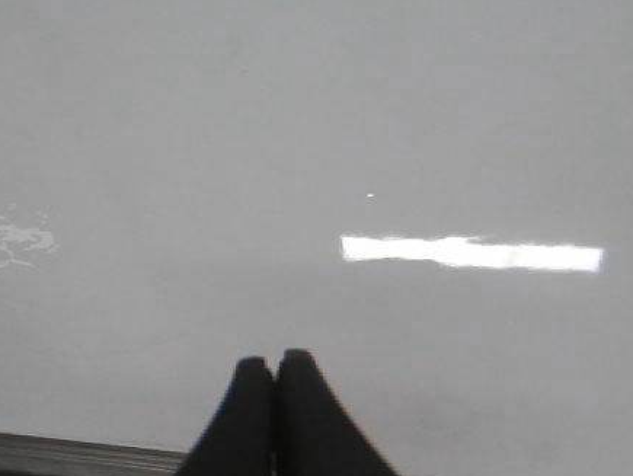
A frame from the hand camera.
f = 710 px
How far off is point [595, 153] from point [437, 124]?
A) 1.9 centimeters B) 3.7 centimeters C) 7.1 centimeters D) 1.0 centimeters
C
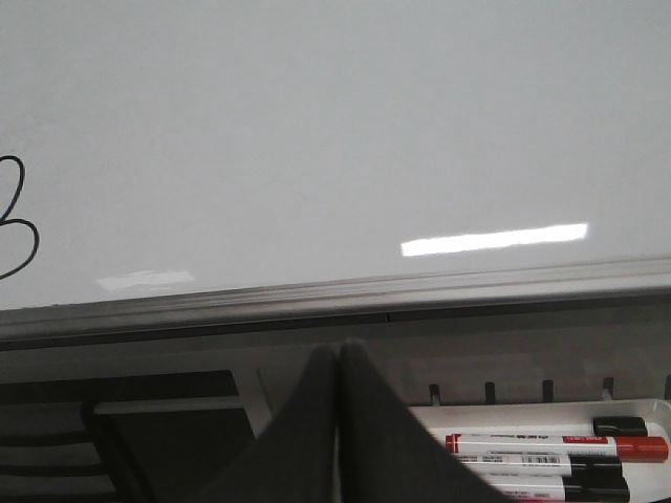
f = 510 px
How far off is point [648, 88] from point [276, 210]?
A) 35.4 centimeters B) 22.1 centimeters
B
